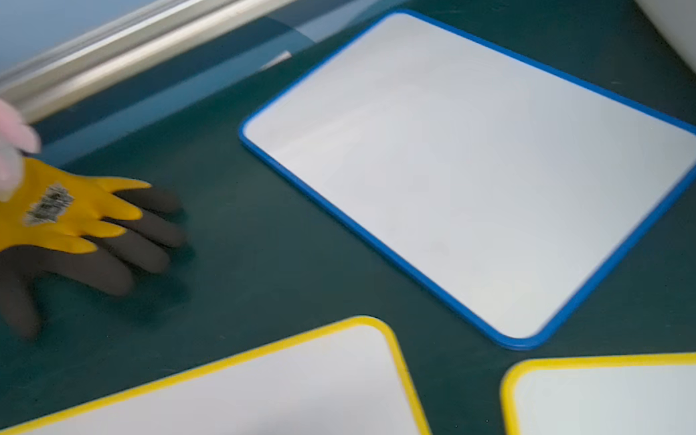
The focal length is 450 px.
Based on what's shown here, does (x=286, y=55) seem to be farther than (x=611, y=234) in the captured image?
Yes

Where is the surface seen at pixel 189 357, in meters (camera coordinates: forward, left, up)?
(0.273, 0.102, -0.085)

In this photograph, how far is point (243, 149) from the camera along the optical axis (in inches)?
15.06

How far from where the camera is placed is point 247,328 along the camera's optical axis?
28.1 cm

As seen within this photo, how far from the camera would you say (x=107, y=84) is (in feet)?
1.159

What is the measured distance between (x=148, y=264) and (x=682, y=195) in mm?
346

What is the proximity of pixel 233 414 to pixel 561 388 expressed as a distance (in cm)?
18.2

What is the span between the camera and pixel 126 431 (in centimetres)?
24.7

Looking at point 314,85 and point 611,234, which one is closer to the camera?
point 611,234

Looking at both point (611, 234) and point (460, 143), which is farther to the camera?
point (460, 143)

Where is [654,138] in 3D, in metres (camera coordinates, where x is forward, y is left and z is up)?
(0.329, -0.203, 0.047)

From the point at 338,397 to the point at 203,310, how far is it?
4.33 inches

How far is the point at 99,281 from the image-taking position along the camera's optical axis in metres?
0.288

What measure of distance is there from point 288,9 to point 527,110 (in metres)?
0.224

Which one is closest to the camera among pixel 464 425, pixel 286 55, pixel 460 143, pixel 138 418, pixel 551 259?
pixel 464 425

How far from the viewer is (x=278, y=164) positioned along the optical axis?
36.0 cm

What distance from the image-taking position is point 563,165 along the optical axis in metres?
0.325

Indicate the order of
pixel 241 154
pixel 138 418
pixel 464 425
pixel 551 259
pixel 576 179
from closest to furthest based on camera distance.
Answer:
pixel 464 425, pixel 138 418, pixel 551 259, pixel 576 179, pixel 241 154

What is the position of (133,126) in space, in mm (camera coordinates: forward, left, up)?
(418, 199, 76)

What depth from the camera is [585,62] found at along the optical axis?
0.384 meters

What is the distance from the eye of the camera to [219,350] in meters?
0.274

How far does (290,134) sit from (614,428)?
0.290 meters

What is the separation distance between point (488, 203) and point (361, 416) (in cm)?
15.9
